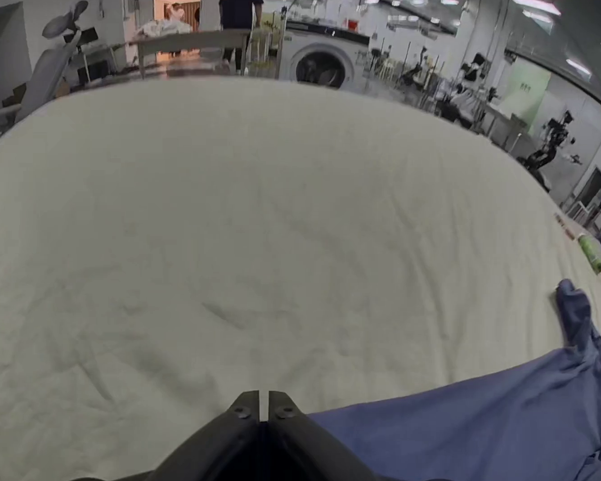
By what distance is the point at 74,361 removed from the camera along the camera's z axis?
111 mm

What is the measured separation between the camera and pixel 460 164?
508mm

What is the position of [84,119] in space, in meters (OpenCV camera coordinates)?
(-0.475, -0.312, 0.406)

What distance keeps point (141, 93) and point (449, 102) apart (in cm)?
500.7

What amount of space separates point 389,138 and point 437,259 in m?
0.327

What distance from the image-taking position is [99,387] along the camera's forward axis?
0.349 ft

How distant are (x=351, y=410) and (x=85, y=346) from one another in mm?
180

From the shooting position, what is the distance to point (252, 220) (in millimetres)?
235

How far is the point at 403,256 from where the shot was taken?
0.243 meters

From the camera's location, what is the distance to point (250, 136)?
0.367 metres

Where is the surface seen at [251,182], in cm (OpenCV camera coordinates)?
(-5.3, -6.6, 27.8)

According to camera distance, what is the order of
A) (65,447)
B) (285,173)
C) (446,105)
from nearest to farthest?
1. (65,447)
2. (285,173)
3. (446,105)

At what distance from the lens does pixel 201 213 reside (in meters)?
0.231

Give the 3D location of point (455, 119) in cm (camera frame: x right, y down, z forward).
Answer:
(282.0, -225.1, 383.3)

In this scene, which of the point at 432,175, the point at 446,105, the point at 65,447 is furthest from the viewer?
the point at 446,105

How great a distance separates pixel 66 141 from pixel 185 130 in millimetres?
258

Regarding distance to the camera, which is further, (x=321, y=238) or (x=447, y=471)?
(x=321, y=238)

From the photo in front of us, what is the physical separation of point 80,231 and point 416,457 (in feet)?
1.056

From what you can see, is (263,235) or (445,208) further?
(445,208)

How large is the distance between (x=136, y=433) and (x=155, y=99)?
25.65 inches

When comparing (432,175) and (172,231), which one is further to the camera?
(432,175)

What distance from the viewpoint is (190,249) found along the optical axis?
0.197 m

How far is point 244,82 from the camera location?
66.1 centimetres
